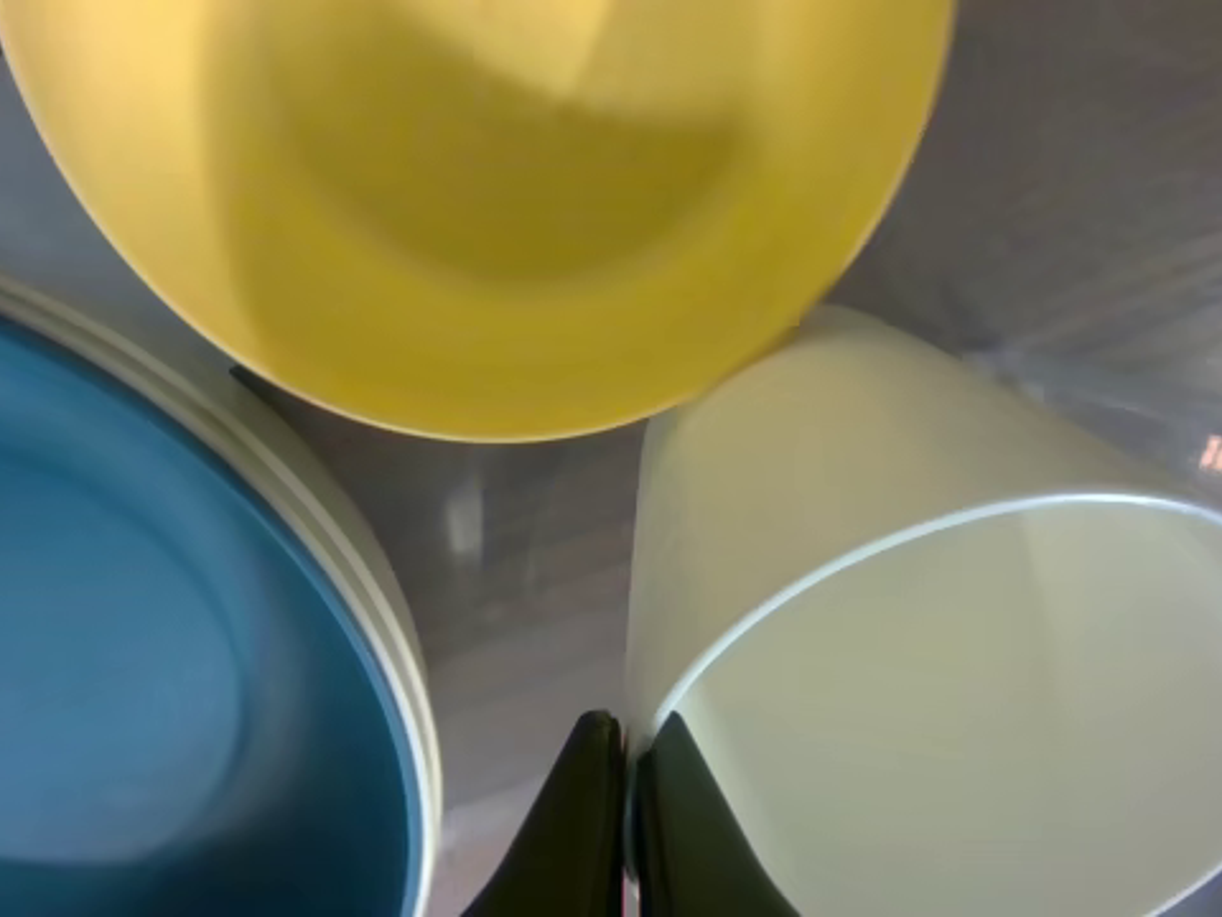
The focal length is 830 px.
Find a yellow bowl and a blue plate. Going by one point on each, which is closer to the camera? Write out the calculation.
Yellow bowl: at (492, 207), depth ≈ 15.2 cm
Blue plate: at (118, 747), depth ≈ 18.9 cm
Comparison: 15.2 < 18.9
Answer: yellow bowl
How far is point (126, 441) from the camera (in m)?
0.152
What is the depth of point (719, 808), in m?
0.070
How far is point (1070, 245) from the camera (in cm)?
18.8
